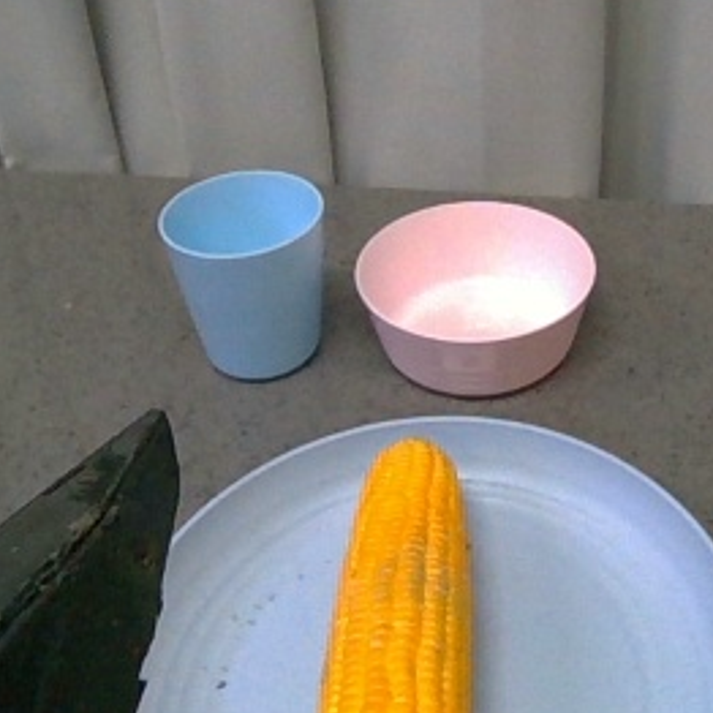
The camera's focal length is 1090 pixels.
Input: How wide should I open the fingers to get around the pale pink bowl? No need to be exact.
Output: 11 cm
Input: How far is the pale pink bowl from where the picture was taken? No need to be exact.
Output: 59 cm
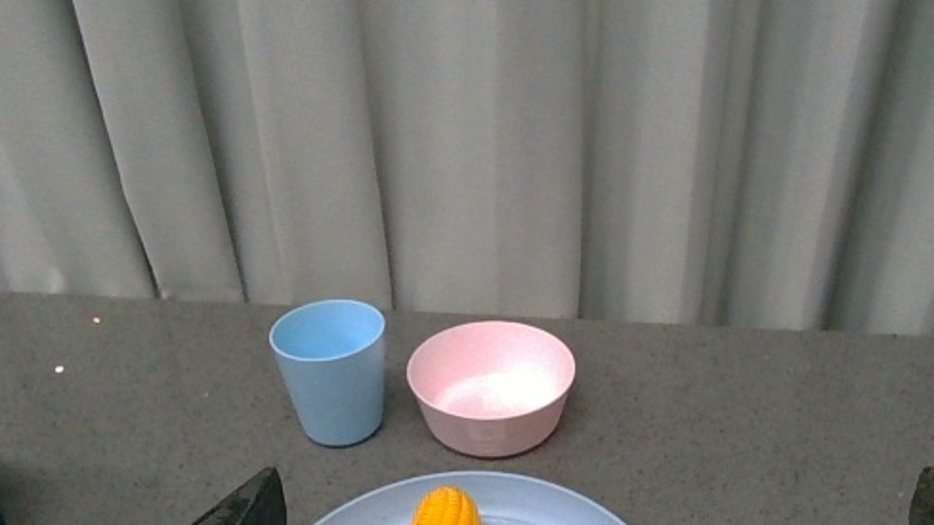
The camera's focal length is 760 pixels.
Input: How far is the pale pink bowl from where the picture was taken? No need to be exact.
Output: 59 cm
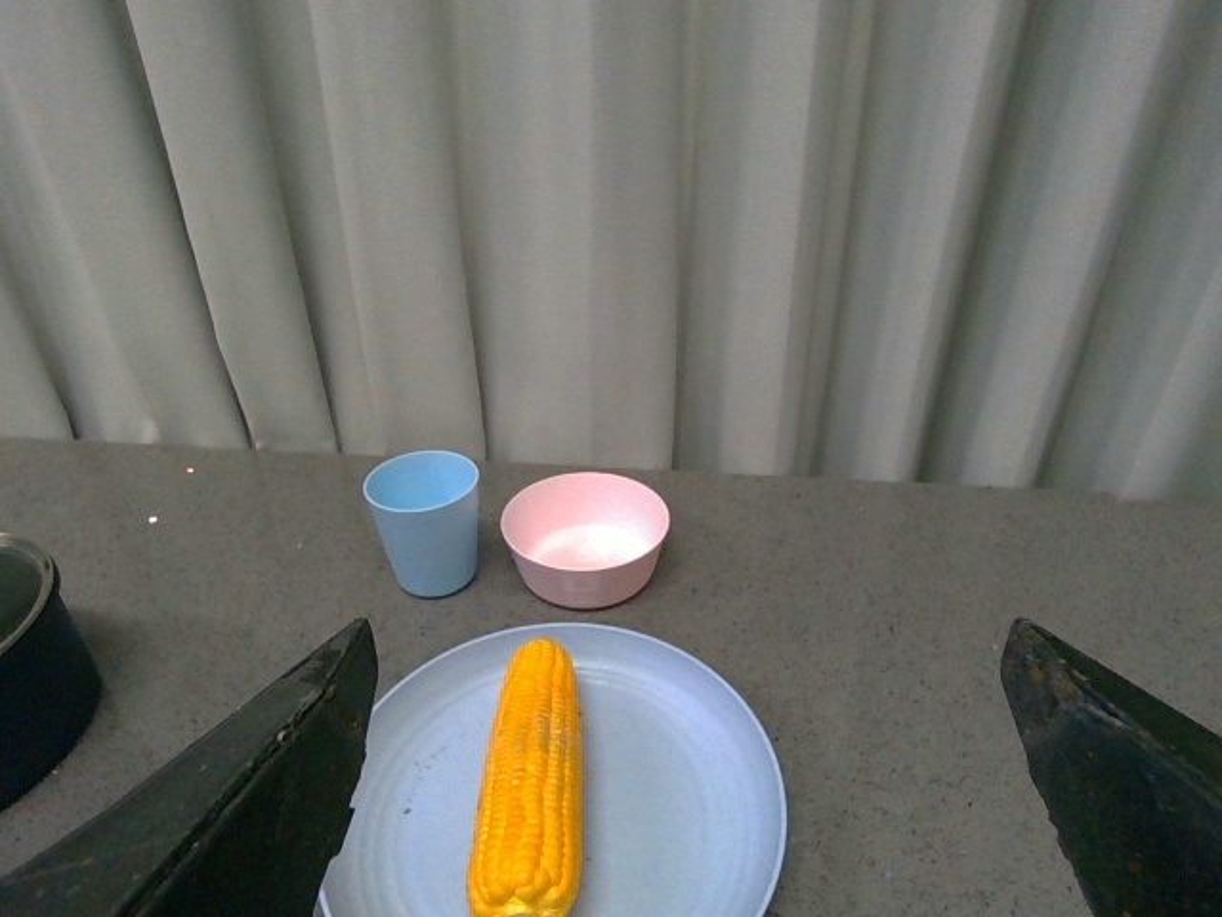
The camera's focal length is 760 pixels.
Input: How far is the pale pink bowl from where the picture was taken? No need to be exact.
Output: 59 cm
